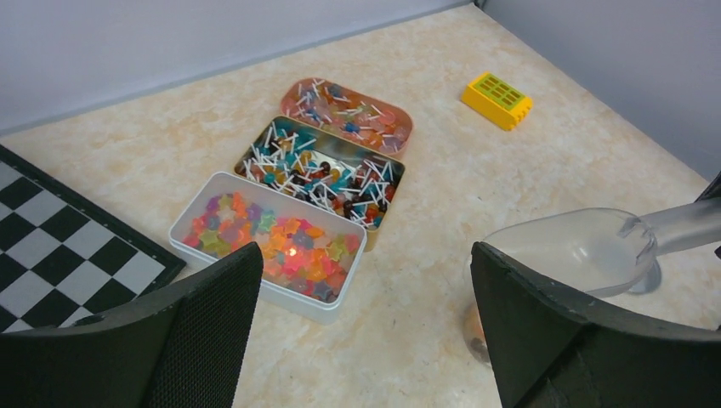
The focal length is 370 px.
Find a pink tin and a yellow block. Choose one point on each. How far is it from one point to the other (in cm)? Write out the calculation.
Pink tin: at (347, 115), depth ≈ 53.1 cm
Yellow block: at (497, 89), depth ≈ 61.1 cm
Gap in the image plane ≈ 25.5 cm
Depth gap = 61.1 - 53.1 = 8.0 cm
Straight-line distance = √(gap in the image plane² + depth gap²) = √(25.5² + 8.0²) = 26.7 cm
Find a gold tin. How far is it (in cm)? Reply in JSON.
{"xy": [323, 174], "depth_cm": 49.4}
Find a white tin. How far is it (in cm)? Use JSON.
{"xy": [272, 242], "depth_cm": 42.5}
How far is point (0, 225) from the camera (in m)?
0.39
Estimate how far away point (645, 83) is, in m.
0.67
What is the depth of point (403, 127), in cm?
53.5
